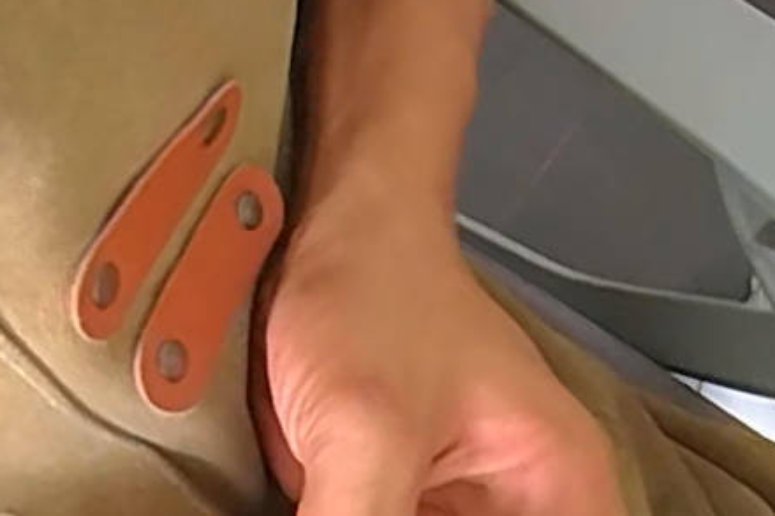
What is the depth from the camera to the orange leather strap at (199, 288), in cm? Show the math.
Opposite edges: (262, 166), (150, 405)
Actual size parallel to the image plane ≈ 6.0 cm
Size in pixels = sqrt((262 - 150)^2 + (405 - 166)^2) = 264 px
Focal length ≈ 1040 px
Distance = focal length * actual size / size in pixels = 1040 * 6.0 / 264 = 23.6 cm
